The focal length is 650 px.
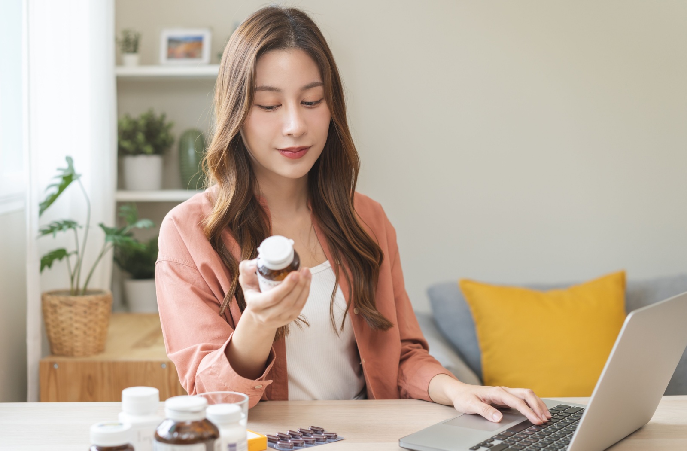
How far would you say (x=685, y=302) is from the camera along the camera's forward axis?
91cm

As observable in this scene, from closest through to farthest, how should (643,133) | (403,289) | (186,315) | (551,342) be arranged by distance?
1. (186,315)
2. (403,289)
3. (551,342)
4. (643,133)

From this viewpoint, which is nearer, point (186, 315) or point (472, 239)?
point (186, 315)

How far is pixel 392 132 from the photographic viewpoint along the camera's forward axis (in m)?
2.65

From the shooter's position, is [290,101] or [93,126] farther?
[93,126]

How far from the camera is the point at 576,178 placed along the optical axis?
262 cm

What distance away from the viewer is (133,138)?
2498 millimetres

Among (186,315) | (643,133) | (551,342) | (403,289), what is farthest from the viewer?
(643,133)

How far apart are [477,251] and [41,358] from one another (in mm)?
1662

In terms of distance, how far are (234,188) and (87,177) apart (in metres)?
1.22

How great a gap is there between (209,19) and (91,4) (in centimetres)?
48

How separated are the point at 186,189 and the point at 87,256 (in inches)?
20.2

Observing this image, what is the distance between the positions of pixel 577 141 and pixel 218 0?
1.56 m

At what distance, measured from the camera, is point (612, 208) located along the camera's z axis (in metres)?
2.62

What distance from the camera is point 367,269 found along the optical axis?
1386 mm

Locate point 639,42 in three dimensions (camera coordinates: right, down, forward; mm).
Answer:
(1177, -728, 2574)

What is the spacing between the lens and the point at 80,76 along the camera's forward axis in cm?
227

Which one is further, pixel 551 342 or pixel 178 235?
pixel 551 342

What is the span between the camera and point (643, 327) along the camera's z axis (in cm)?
82

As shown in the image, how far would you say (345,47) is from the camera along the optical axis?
2619 millimetres

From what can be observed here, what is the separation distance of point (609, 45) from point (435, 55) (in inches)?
27.3

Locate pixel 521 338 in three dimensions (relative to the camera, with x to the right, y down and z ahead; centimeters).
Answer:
(58, 37, 212)

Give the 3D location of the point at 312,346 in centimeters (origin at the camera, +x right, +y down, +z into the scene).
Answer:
(-6, 24, 130)
